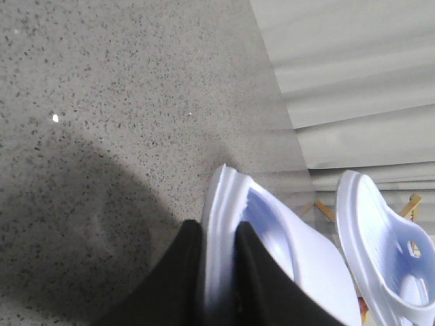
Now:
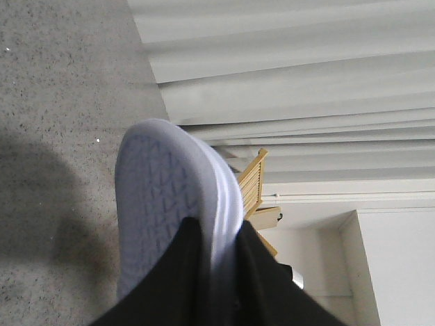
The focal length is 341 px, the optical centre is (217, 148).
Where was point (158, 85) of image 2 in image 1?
[295, 131]
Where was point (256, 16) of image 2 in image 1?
[402, 53]
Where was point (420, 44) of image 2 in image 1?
out of view
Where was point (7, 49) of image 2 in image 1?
[190, 114]
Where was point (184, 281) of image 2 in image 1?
on the gripper
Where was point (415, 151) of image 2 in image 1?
out of view
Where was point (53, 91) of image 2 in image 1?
[218, 144]
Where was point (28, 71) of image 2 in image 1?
[203, 129]
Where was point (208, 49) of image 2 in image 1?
[348, 92]
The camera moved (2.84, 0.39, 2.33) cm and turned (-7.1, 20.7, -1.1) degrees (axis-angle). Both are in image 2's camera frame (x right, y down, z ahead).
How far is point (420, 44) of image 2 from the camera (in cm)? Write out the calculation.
Same point in image 1: out of view, so can't triangulate
Depth by eye ≈ 75.9 cm
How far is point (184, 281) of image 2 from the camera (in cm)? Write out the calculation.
Same point in image 1: it moves with the camera, so can't triangulate
Depth by eye ≈ 7.8 cm
